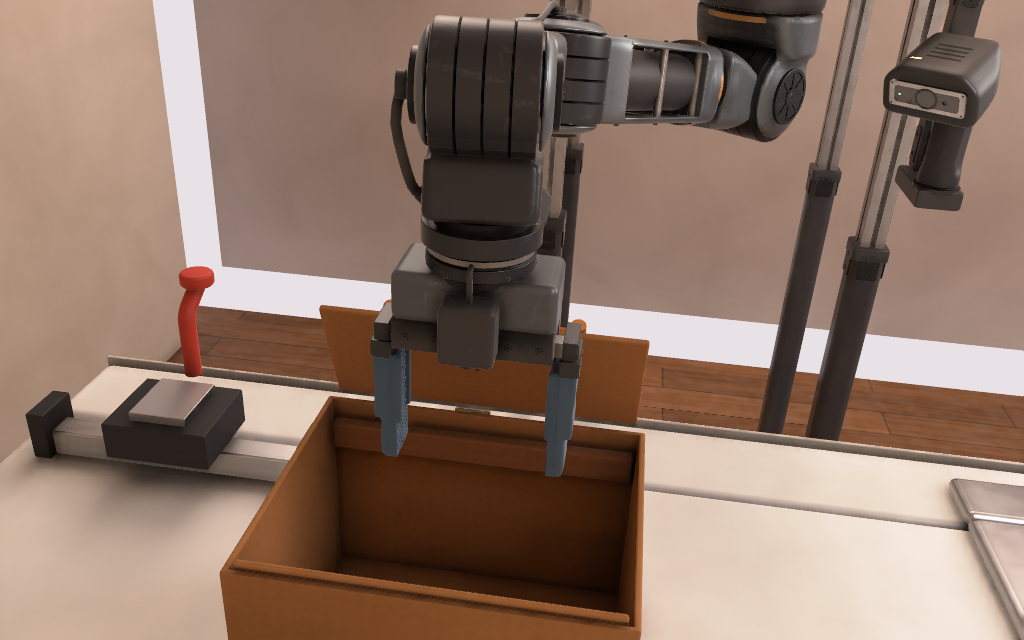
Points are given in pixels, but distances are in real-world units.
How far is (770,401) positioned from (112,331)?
183.1cm

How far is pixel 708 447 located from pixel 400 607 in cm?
56.3

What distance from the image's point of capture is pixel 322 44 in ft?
10.324

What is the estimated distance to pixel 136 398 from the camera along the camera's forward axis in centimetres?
94.6

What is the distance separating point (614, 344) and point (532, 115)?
26.2 cm

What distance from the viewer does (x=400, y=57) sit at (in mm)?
3128

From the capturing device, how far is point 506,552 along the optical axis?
31.93 inches

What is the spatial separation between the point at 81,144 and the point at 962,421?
106.49 inches

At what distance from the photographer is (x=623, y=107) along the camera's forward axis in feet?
2.817

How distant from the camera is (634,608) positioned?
564 mm

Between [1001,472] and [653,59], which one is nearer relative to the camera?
[653,59]

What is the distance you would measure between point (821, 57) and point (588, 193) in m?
0.896

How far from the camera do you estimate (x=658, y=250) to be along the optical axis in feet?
10.854

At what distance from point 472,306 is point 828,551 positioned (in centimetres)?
57.4

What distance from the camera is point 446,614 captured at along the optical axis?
56.1 cm

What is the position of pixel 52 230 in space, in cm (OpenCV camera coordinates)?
(-115.9, -22.6, 225.9)

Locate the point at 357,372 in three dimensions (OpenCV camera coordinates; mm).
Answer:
(-128, 44, 744)

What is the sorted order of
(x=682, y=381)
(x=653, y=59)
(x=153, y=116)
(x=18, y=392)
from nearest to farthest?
1. (x=653, y=59)
2. (x=18, y=392)
3. (x=153, y=116)
4. (x=682, y=381)

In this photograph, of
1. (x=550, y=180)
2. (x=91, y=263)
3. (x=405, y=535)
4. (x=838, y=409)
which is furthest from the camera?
(x=91, y=263)

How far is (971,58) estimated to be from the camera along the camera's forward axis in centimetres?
89.9

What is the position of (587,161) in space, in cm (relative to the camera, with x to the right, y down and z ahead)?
(27.0, -56.6, 319.7)

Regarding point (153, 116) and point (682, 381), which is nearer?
point (153, 116)

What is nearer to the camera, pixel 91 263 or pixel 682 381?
pixel 91 263
